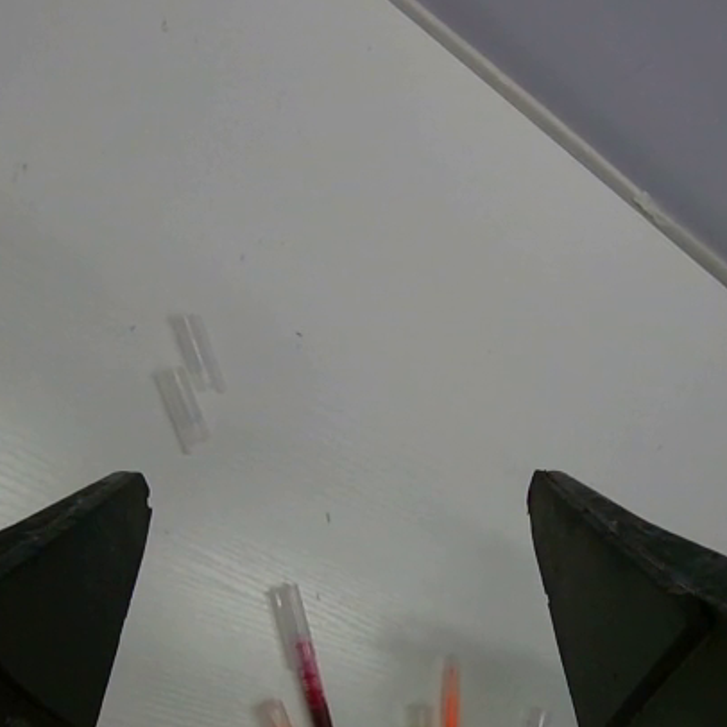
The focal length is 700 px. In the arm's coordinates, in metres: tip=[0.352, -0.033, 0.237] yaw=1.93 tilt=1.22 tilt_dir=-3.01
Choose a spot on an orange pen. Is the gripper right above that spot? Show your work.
Orange pen: at (274, 718)
Spot straight below the gripper: (114, 548)
Gap right in the image ≈ 0.087 m
Gap up in the image ≈ -0.084 m
Image right, in the arm's axes = (cos(yaw), sin(yaw)) = (cos(1.93), sin(1.93)) = (-0.352, 0.936)
Image up, in the arm's axes = (-sin(yaw), cos(yaw)) = (-0.936, -0.352)
Move = gap right × image right + gap up × image up = 0.087 × (-0.352, 0.936) + (-0.084) × (-0.936, -0.352) = (0.048, 0.111) m
New position = tip + move = (0.352, -0.033) + (0.048, 0.111) = (0.400, 0.078) m
Distance to move = √(0.048² + 0.111²) = 0.121 m
Lined up (within 0.02 m)? 0.121 ≥ 0.02, so no
